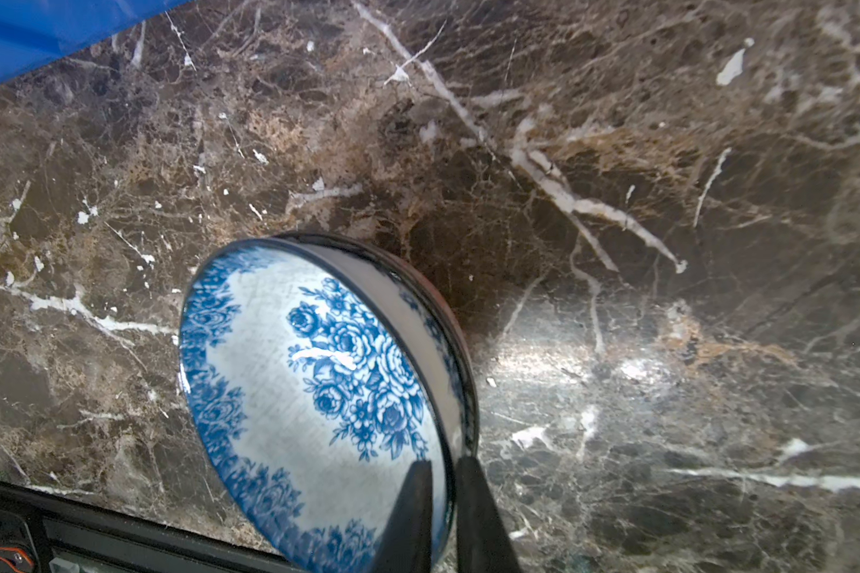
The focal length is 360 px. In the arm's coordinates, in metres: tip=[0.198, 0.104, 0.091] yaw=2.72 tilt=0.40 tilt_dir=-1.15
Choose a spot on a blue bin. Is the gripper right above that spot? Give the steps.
Blue bin: at (19, 9)
Where the gripper would land: (493, 349)
Offset right in the image ≈ -0.208 m
Offset up in the image ≈ 0.143 m
Image right, in the arm's axes = (cos(yaw), sin(yaw)) = (cos(2.72), sin(2.72)) = (-0.912, 0.409)
Image up, in the arm's axes = (-sin(yaw), cos(yaw)) = (-0.409, -0.912)
Move = offset right × image right + offset up × image up = -0.208 × (-0.912, 0.409) + 0.143 × (-0.409, -0.912) = (0.131, -0.215) m
Target = tip + move = (0.198, 0.104) + (0.131, -0.215) = (0.329, -0.111) m
Length of the move = √(0.131² + (-0.215)²) = 0.252 m
Lined up (within 0.02 m)? 0.252 ≥ 0.02, so no
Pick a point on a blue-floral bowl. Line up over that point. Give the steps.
Blue-floral bowl: at (328, 381)
Where the gripper would land: (493, 349)
Offset right in the image ≈ -0.070 m
Offset up in the image ≈ -0.010 m
Image right, in the arm's axes = (cos(yaw), sin(yaw)) = (cos(2.72), sin(2.72)) = (-0.912, 0.409)
Image up, in the arm's axes = (-sin(yaw), cos(yaw)) = (-0.409, -0.912)
Move = offset right × image right + offset up × image up = -0.070 × (-0.912, 0.409) + (-0.010) × (-0.409, -0.912) = (0.068, -0.020) m
Target = tip + move = (0.198, 0.104) + (0.068, -0.020) = (0.266, 0.084) m
Length of the move = √(0.068² + (-0.020)²) = 0.071 m
Lined up to begin with (within 0.02 m)? 0.071 ≥ 0.02, so no
